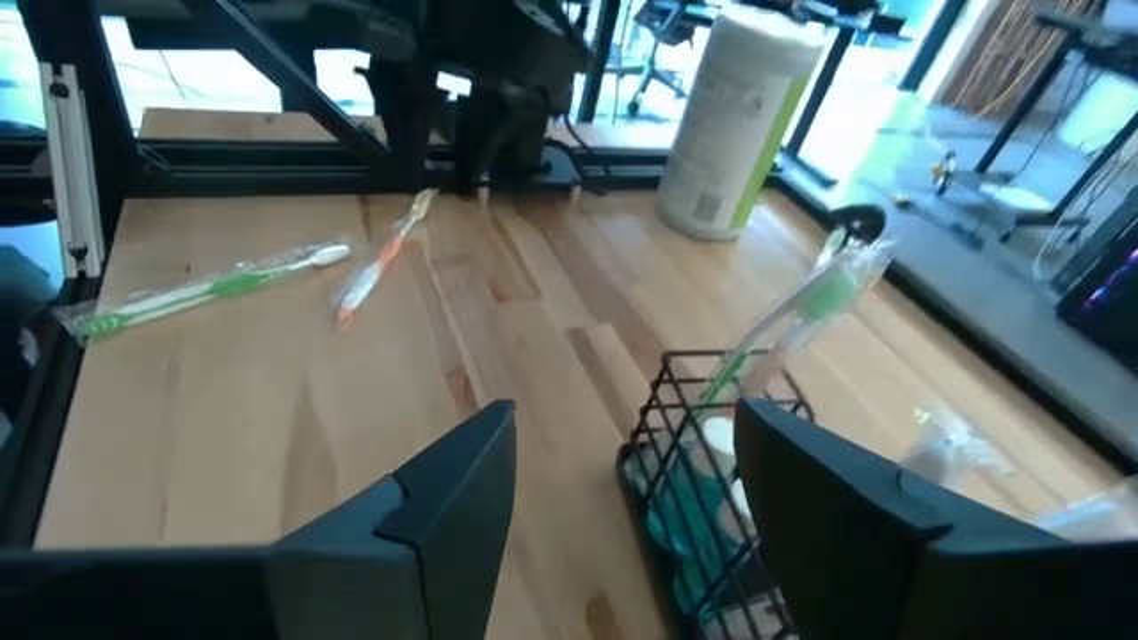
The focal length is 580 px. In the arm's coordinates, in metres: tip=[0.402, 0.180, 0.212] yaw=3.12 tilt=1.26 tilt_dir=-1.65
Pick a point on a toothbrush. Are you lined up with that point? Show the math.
Toothbrush: pixel (239, 283)
Where the gripper would land if lowered vertically: below the image
Gap right in the image ≈ -0.236 m
Gap up in the image ≈ 0.273 m
Image right, in the arm's axes = (cos(yaw), sin(yaw)) = (cos(3.12), sin(3.12)) = (-1.000, 0.022)
Image up, in the arm's axes = (-sin(yaw), cos(yaw)) = (-0.022, -1.000)
Move = gap right × image right + gap up × image up = -0.236 × (-1.000, 0.022) + 0.273 × (-0.022, -1.000) = (0.230, -0.278) m
New position = tip + move = (0.402, 0.180) + (0.230, -0.278) = (0.632, -0.098) m
Distance to move = √(0.230² + (-0.278)²) = 0.361 m
Lined up (within 0.02 m)? 0.361 ≥ 0.02, so no
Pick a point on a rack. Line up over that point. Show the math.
Rack: pixel (717, 592)
Where the gripper would land if lowered vertically: below the image
Gap right in the image ≈ 0.079 m
Gap up in the image ≈ 0.052 m
Image right, in the arm's axes = (cos(yaw), sin(yaw)) = (cos(3.12), sin(3.12)) = (-1.000, 0.022)
Image up, in the arm's axes = (-sin(yaw), cos(yaw)) = (-0.022, -1.000)
Move = gap right × image right + gap up × image up = 0.079 × (-1.000, 0.022) + 0.052 × (-0.022, -1.000) = (-0.080, -0.050) m
New position = tip + move = (0.402, 0.180) + (-0.080, -0.050) = (0.322, 0.130) m
Distance to move = √((-0.080)² + (-0.050)²) = 0.094 m
Lined up before the move (within 0.02 m)? 0.094 ≥ 0.02, so no
